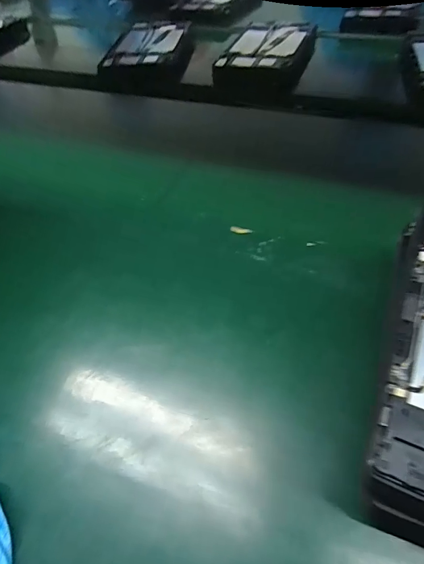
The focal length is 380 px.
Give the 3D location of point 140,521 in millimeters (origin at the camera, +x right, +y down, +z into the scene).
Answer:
(-48, 161, 254)

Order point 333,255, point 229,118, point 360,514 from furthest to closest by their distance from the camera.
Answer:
point 229,118 > point 333,255 > point 360,514

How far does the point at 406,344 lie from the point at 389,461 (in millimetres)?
77

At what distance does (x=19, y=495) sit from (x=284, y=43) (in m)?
0.866

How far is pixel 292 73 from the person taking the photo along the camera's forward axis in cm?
74.2

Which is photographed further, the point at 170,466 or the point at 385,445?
the point at 170,466

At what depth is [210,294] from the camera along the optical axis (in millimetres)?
359

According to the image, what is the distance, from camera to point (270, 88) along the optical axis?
723mm

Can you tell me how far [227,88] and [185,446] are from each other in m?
0.693

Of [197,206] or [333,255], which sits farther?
[197,206]

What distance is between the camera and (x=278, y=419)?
28.8cm

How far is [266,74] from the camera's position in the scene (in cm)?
71.6

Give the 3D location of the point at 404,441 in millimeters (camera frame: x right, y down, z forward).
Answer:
(106, 88, 208)

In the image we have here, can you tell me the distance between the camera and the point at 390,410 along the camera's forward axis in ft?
0.718

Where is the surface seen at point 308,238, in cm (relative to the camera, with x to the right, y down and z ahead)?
(10.7, -4.8, 41.8)

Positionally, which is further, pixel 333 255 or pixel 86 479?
pixel 333 255

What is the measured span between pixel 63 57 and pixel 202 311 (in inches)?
62.49

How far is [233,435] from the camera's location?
28.8cm

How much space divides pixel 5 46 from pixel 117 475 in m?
1.263

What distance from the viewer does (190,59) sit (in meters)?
0.935

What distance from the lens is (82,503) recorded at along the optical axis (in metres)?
0.266

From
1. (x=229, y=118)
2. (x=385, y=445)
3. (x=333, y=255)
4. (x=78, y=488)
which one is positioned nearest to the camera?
(x=385, y=445)

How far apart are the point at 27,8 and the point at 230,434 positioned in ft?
6.195
